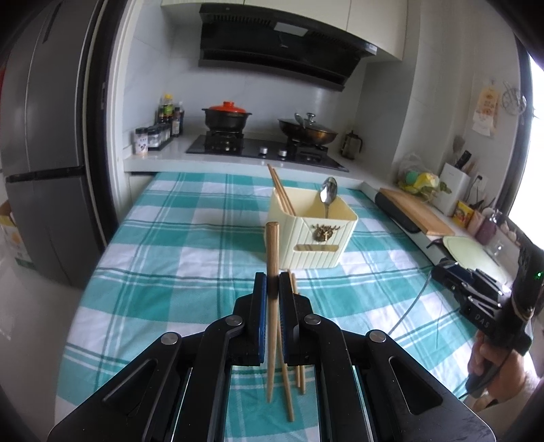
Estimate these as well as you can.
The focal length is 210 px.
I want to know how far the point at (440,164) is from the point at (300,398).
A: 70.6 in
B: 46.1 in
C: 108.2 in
B
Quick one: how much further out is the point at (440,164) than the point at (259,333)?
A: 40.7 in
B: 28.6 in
B
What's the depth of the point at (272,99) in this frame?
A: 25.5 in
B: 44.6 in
B
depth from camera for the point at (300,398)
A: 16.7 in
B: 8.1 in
B
